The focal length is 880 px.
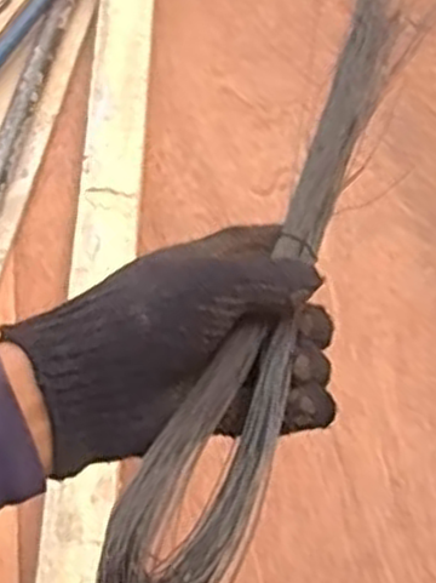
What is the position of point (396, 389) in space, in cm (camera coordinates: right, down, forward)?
(17.5, 9.8, 88.9)

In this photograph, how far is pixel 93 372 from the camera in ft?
1.108

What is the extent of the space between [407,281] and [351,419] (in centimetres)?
18.2

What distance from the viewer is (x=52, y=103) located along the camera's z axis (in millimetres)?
1004

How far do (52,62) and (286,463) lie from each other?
0.538m

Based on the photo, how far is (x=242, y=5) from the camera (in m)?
1.145

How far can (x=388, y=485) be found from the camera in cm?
83.9

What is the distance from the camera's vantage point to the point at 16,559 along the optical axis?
2.557 feet

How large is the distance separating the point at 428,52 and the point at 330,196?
699 millimetres

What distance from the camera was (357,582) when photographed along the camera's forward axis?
2.666ft

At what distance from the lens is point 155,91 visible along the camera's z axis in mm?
1038

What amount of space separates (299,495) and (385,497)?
0.082 m

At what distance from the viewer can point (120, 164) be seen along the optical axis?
3.099ft

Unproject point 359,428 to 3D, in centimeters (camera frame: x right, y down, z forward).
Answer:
(13.2, 13.0, 84.6)

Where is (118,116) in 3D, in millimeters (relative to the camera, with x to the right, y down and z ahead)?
(-110, -191, 962)

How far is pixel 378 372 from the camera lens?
88.7cm
